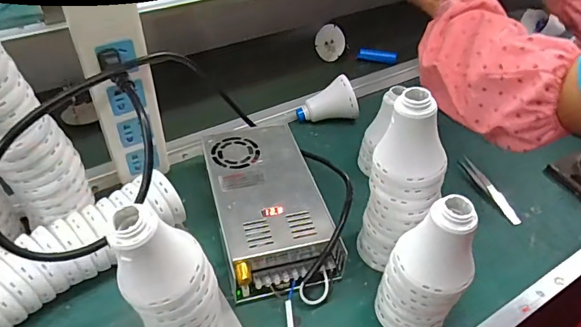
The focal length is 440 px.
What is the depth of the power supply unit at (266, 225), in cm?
50.5
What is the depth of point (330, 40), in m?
0.787
